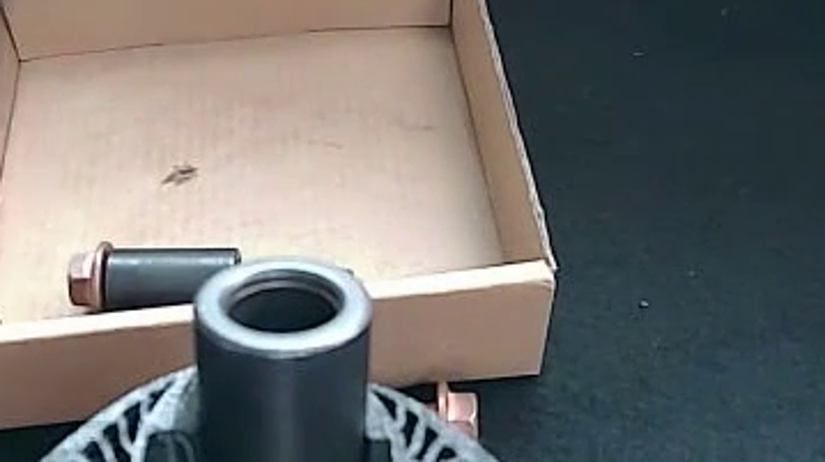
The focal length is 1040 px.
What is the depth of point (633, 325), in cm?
28.2
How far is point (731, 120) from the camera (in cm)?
32.8
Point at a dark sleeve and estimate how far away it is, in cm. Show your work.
Location: (283, 410)
Opposite edges: (201, 432), (364, 432)
Size in the image = 364 - 201 = 163 px
Physical size ~ 1.8 cm
Depth = focal length * physical size / size in the image = 1040 * 1.8 / 163 = 11.5 cm
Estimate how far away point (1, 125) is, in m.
0.330
